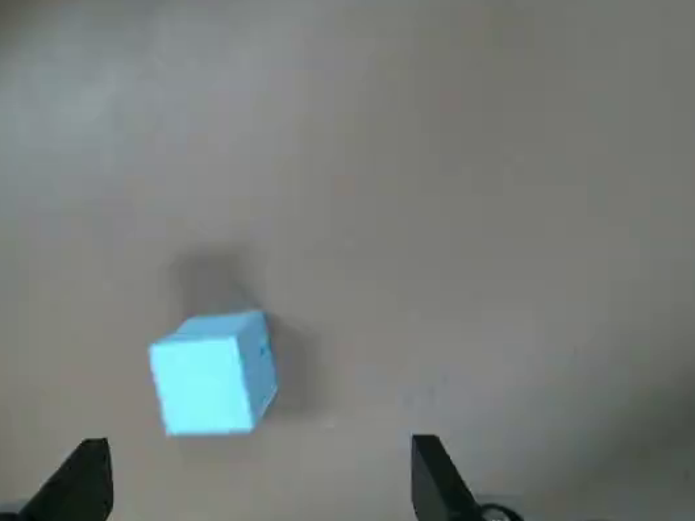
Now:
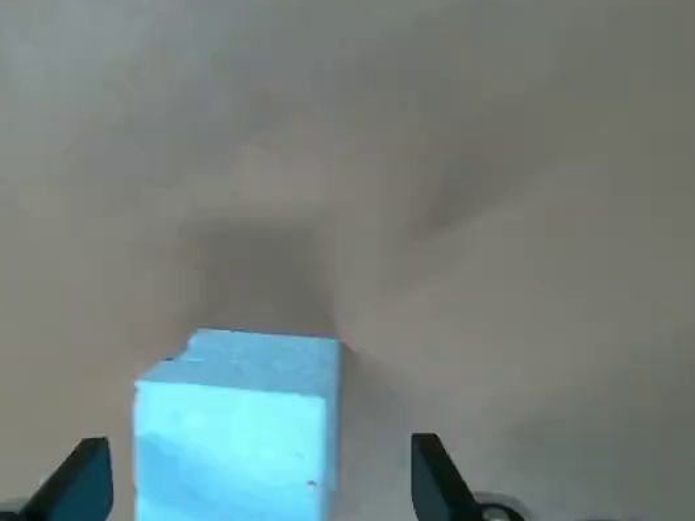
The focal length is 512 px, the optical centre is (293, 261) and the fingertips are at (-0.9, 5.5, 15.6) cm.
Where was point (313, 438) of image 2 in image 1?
[237, 357]
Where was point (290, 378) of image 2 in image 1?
[225, 330]
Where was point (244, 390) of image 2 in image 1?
[202, 340]
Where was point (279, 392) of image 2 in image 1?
[217, 338]
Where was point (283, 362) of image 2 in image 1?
[227, 325]
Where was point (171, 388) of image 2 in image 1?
[167, 347]
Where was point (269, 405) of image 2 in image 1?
[213, 345]
